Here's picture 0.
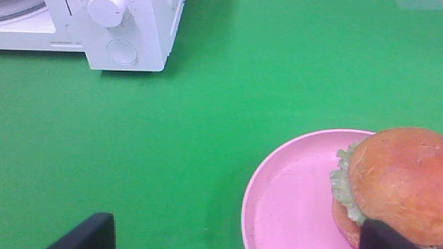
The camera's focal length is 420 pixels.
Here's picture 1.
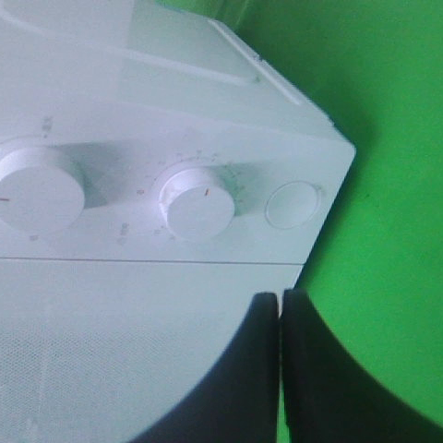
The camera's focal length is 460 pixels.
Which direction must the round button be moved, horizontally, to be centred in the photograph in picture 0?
right

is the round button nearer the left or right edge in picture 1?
left

